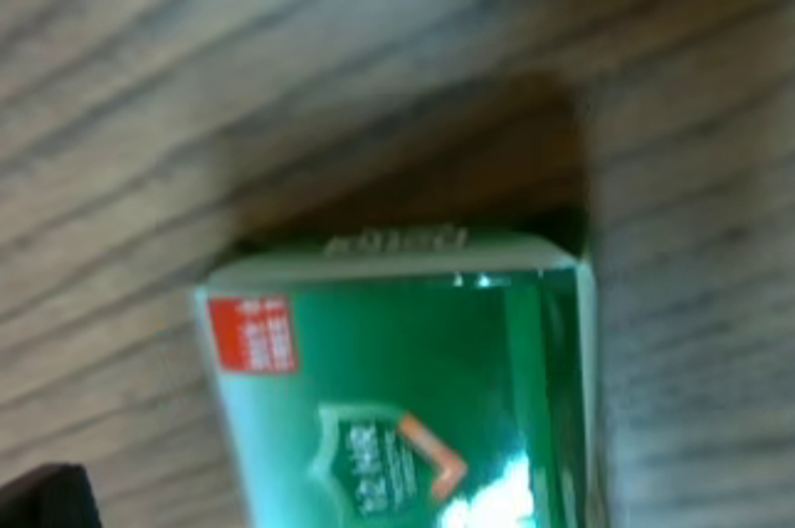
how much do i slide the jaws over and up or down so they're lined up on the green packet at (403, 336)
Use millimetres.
Jog 8 millimeters to the left and 13 millimeters up.

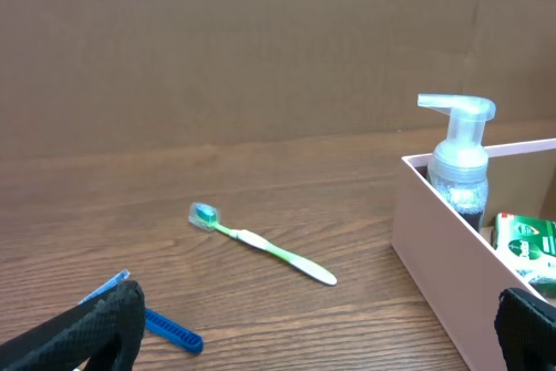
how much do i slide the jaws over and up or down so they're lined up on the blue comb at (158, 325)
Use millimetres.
Jog 131 millimeters to the left and 161 millimeters down.

